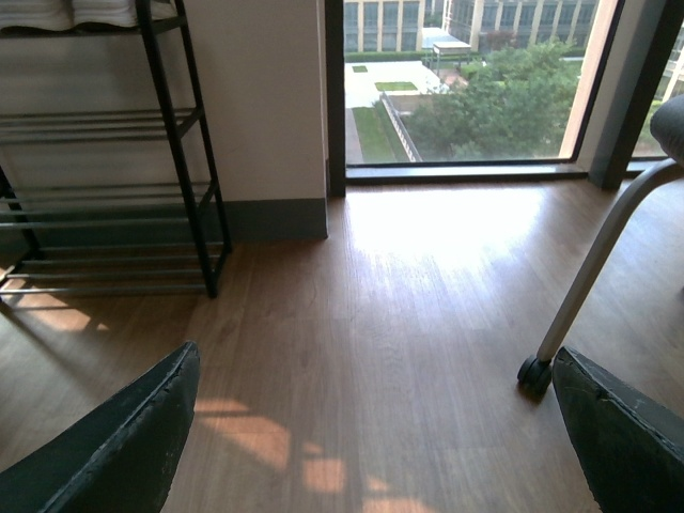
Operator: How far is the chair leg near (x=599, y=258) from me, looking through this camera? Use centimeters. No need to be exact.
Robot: 60 cm
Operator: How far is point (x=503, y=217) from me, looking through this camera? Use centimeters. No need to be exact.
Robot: 124 cm
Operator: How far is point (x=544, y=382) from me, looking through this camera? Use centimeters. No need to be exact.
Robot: 69 cm
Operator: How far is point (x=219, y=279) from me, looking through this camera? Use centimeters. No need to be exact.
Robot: 98 cm
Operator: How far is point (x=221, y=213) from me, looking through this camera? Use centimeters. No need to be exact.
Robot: 109 cm
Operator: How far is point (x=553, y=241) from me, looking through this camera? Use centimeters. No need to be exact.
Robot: 114 cm
